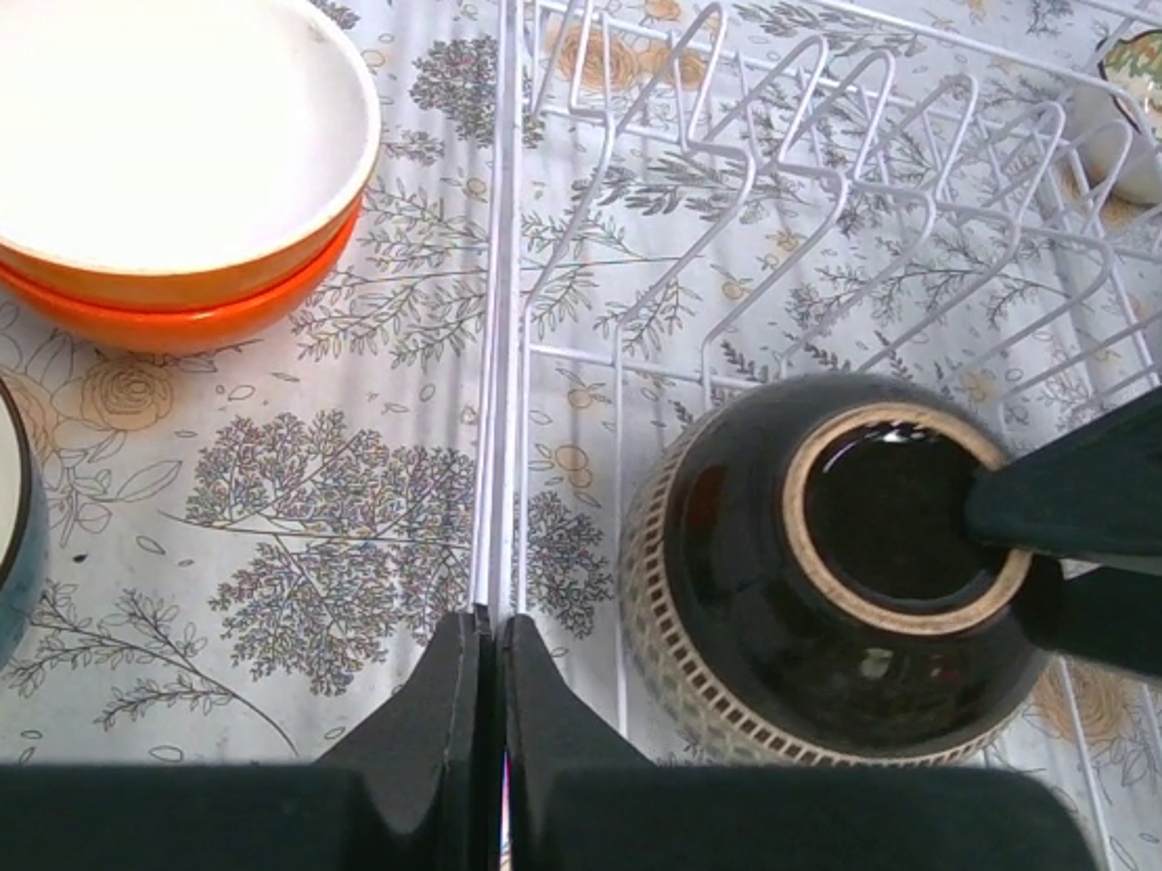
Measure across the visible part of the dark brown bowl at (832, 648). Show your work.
Real size ≈ 9.6 cm
Edges: (620, 569), (1058, 569)
Apparent size = 1058 − 620 = 438 px
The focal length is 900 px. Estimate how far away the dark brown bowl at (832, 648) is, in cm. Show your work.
Distance from the camera = focal length × real size / apparent size = 900 × 9.6 / 438 = 19.7 cm
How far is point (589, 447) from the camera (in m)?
0.307
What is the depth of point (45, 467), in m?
0.258
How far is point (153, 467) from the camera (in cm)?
26.6
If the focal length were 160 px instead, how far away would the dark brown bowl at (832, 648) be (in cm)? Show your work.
Distance from the camera = focal length × real size / apparent size = 160 × 9.6 / 438 = 3.5 cm
